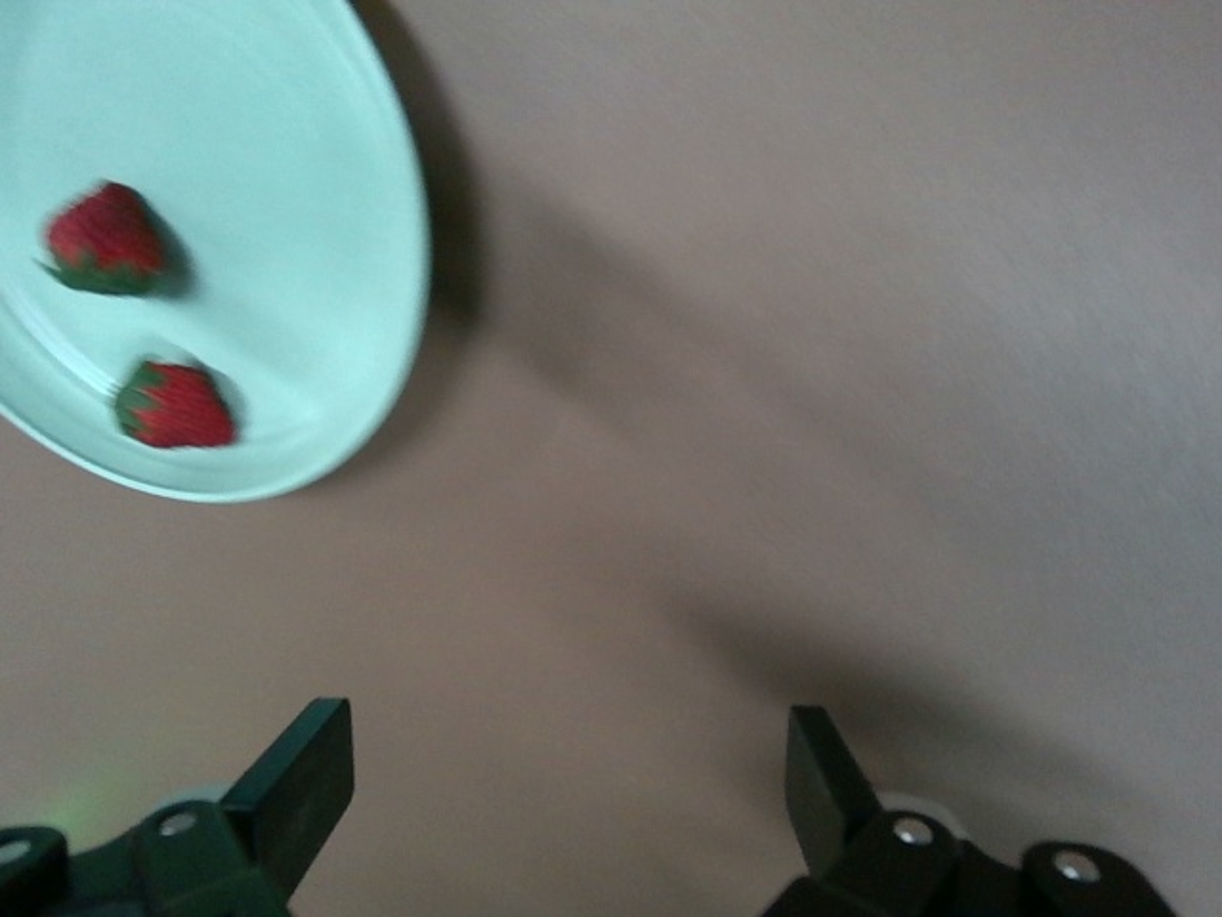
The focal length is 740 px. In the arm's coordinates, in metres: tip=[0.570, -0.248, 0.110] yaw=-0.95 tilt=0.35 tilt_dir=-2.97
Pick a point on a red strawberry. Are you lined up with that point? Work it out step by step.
Red strawberry: at (167, 405)
Going straight down, the gripper lands at: (637, 515)
Gap right in the picture ~ -0.157 m
Gap up in the picture ~ 0.045 m
Picture right, in the arm's axes = (cos(yaw), sin(yaw)) = (cos(-0.95), sin(-0.95)) = (0.582, -0.813)
Picture up, in the arm's axes = (-sin(yaw), cos(yaw)) = (0.813, 0.582)
Move = gap right * picture right + gap up * picture up = -0.157 * (0.582, -0.813) + 0.045 * (0.813, 0.582) = (-0.055, 0.154) m
Target = tip + move = (0.570, -0.248) + (-0.055, 0.154) = (0.515, -0.094) m
Length of the move = sqrt((-0.055)**2 + 0.154**2) = 0.164 m
Lined up (within 0.02 m)? 0.164 >= 0.02, so no
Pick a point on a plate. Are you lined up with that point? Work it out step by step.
Plate: at (252, 115)
Going straight down, the gripper lands at: (637, 515)
Gap right in the picture ~ -0.118 m
Gap up in the picture ~ 0.135 m
Picture right, in the arm's axes = (cos(yaw), sin(yaw)) = (cos(-0.95), sin(-0.95)) = (0.582, -0.813)
Picture up, in the arm's axes = (-sin(yaw), cos(yaw)) = (0.813, 0.582)
Move = gap right * picture right + gap up * picture up = -0.118 * (0.582, -0.813) + 0.135 * (0.813, 0.582) = (0.041, 0.175) m
Target = tip + move = (0.570, -0.248) + (0.041, 0.175) = (0.611, -0.073) m
Length of the move = sqrt(0.041**2 + 0.175**2) = 0.180 m
Lined up (within 0.02 m)? 0.180 >= 0.02, so no
